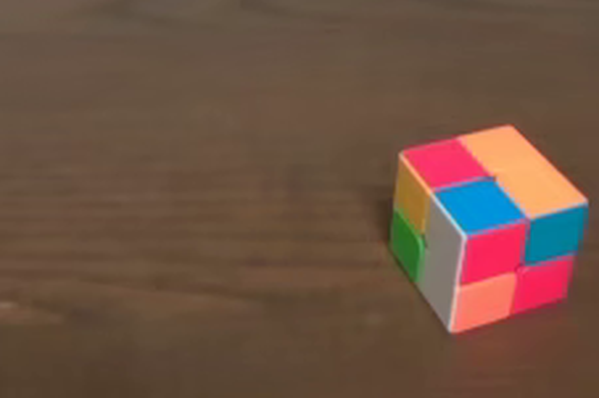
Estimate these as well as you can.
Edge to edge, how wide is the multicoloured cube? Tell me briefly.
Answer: Looks like 0.076 m.
